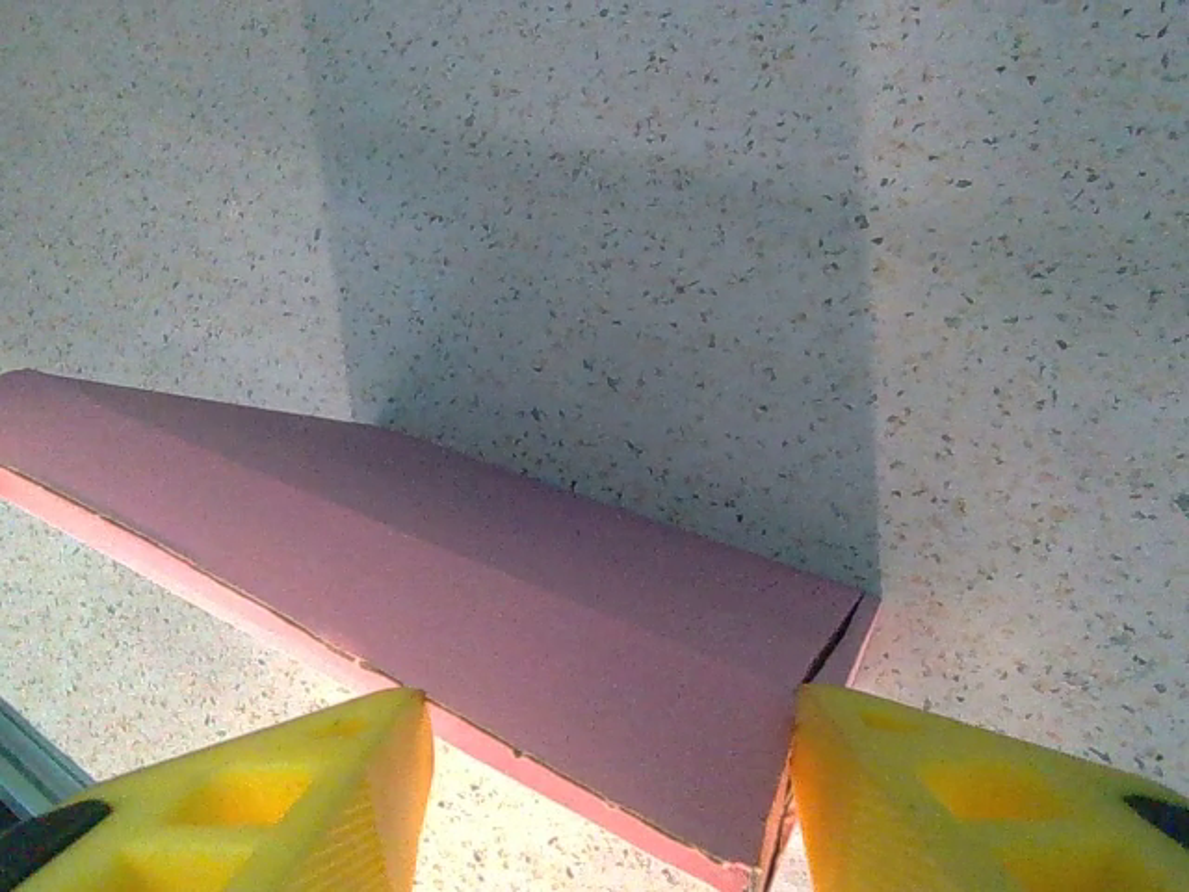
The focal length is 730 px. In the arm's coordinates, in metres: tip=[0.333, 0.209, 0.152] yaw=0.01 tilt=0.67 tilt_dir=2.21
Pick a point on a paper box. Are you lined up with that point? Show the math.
Paper box: at (483, 595)
Going straight down, the gripper lands at: (665, 685)
Gap right in the image ≈ -0.038 m
Gap up in the image ≈ 0.011 m
Image right, in the arm's axes = (cos(yaw), sin(yaw)) = (cos(0.01), sin(0.01)) = (1.000, 0.010)
Image up, in the arm's axes = (-sin(yaw), cos(yaw)) = (-0.010, 1.000)
Move = gap right × image right + gap up × image up = -0.038 × (1.000, 0.010) + 0.011 × (-0.010, 1.000) = (-0.038, 0.011) m
New position = tip + move = (0.333, 0.209) + (-0.038, 0.011) = (0.295, 0.220) m
Distance to move = √((-0.038)² + 0.011²) = 0.040 m
Lined up (within 0.02 m)? 0.040 ≥ 0.02, so no
